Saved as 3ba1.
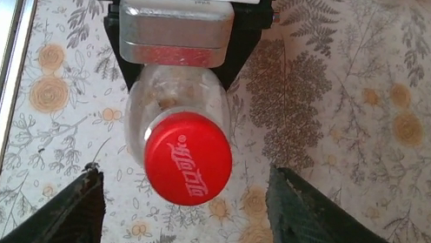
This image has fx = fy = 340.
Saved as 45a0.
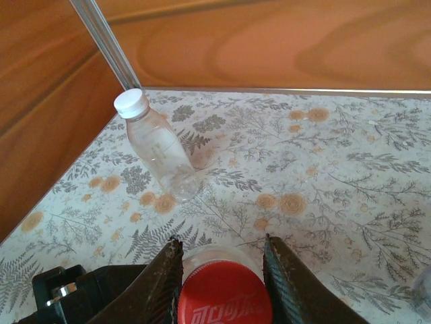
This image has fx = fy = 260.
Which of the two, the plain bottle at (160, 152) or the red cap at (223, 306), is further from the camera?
plain bottle

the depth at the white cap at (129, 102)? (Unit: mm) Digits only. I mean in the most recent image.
314

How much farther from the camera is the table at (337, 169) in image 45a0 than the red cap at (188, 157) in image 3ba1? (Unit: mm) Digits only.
302

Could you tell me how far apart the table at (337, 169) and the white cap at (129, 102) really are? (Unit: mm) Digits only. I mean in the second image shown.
320

